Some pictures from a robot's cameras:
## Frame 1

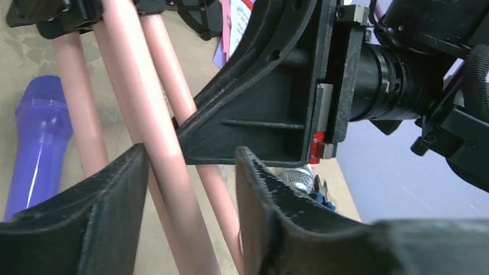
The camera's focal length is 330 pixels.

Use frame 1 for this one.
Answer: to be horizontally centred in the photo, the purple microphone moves right.
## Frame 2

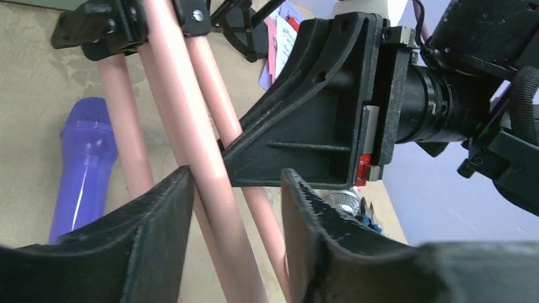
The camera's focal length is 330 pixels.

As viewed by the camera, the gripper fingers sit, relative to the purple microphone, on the right.
